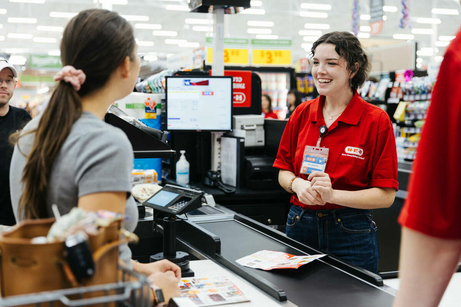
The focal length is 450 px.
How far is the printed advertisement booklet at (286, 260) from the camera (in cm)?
189.8
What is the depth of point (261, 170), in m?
3.771
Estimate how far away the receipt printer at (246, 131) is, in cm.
394.1
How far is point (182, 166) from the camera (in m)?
3.936
